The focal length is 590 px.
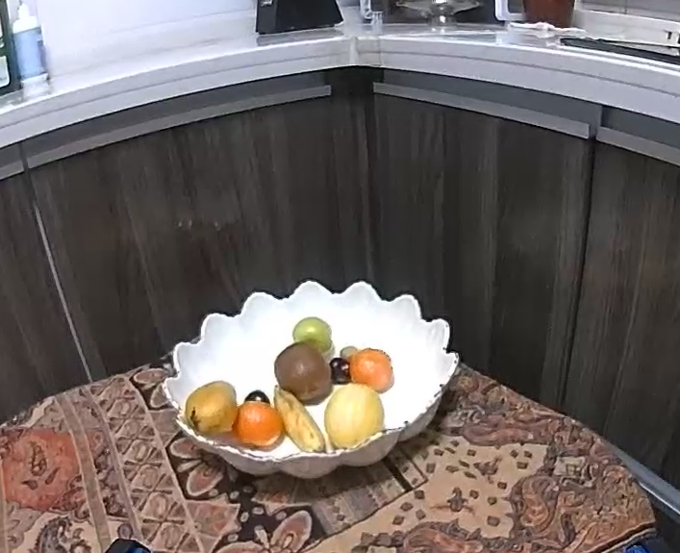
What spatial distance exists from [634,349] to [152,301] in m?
0.57

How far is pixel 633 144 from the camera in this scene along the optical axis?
456mm

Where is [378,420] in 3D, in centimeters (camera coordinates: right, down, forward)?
(3.4, 12.8, 51.8)

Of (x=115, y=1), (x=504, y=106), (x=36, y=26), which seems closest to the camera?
(x=504, y=106)

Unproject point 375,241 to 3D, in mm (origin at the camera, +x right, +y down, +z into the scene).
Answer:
(52, -52, 884)

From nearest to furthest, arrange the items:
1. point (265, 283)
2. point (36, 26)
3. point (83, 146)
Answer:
point (83, 146), point (265, 283), point (36, 26)

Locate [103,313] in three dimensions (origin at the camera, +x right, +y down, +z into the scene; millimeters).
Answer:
(-302, 38, 717)

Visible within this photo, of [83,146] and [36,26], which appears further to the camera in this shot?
[36,26]

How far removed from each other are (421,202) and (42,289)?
1.573 ft

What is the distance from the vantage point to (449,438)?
21.30 inches

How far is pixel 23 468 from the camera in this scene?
1.783 feet

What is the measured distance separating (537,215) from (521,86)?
0.13 m

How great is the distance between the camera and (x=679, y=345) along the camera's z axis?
462mm

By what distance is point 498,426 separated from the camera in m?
0.55

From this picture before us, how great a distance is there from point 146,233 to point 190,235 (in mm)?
59

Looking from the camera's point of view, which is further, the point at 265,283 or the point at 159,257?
the point at 265,283

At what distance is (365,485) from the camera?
0.50 metres

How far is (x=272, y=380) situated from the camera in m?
0.64

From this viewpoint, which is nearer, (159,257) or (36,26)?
(159,257)

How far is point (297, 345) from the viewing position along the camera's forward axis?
23.81 inches

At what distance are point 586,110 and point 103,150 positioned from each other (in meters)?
0.52

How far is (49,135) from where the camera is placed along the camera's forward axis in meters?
0.61

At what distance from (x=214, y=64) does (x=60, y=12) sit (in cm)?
60.2
